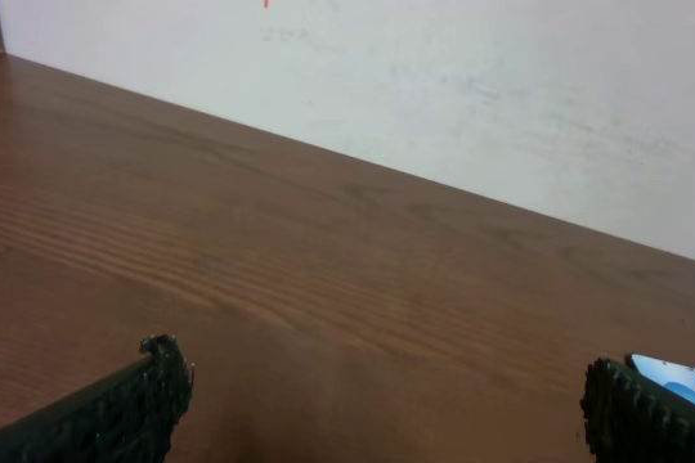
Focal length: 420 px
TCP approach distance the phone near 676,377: 213 mm
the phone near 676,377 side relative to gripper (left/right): right
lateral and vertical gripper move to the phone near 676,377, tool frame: 266 mm right / 215 mm down
